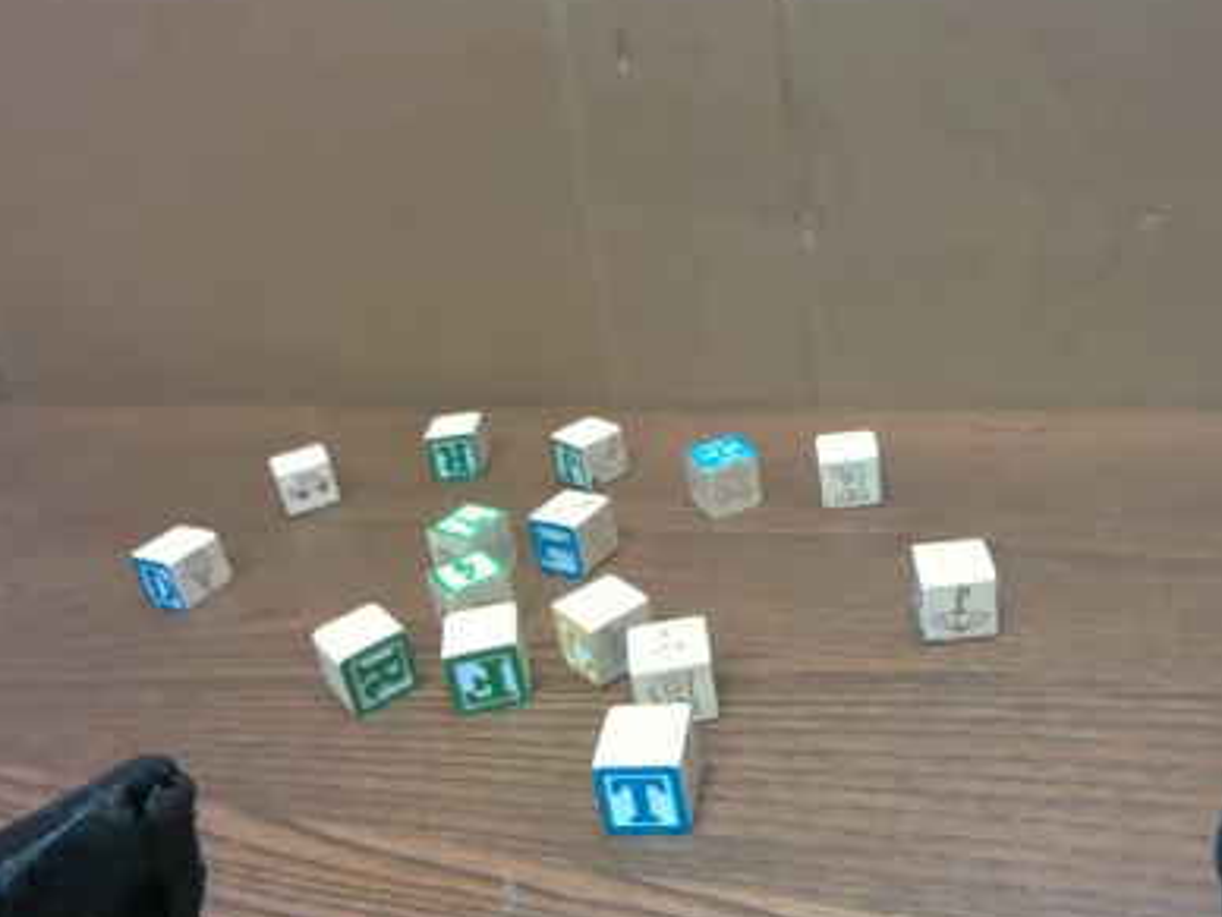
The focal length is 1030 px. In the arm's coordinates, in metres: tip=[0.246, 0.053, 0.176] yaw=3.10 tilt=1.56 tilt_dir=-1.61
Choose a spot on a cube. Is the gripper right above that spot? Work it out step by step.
Cube: pixel (640, 770)
Where the gripper would land: below the image
Gap right in the image: about -0.050 m
Gap up in the image: about 0.183 m
Image right, in the arm's axes = (cos(yaw), sin(yaw)) = (cos(3.10), sin(3.10)) = (-0.999, 0.042)
Image up, in the arm's axes = (-sin(yaw), cos(yaw)) = (-0.042, -0.999)
Move = gap right * image right + gap up * image up = -0.050 * (-0.999, 0.042) + 0.183 * (-0.042, -0.999) = (0.042, -0.185) m
New position = tip + move = (0.246, 0.053) + (0.042, -0.185) = (0.288, -0.132) m
Length of the move = sqrt(0.042^2 + (-0.185)^2) = 0.190 m
Lined up (within 0.02 m)? 0.190 >= 0.02, so no
